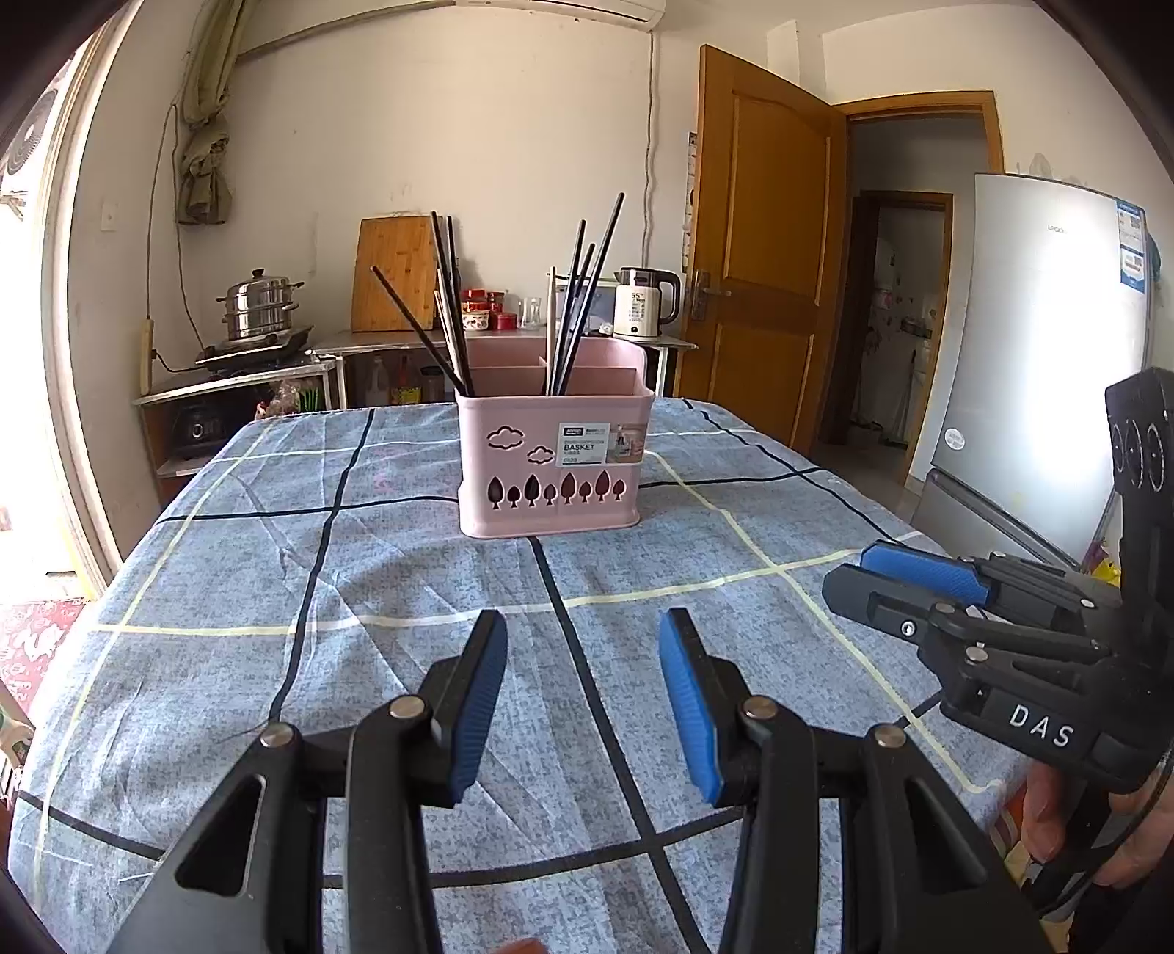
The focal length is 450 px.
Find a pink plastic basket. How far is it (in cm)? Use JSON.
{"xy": [548, 465], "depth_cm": 33.5}
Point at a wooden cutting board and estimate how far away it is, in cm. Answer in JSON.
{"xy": [397, 243], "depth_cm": 132.5}
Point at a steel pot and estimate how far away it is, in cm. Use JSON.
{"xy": [258, 306], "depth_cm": 102.4}
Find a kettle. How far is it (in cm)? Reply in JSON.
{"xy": [642, 316], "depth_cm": 132.2}
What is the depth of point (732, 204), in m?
1.300
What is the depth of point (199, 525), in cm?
30.6
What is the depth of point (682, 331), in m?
1.488
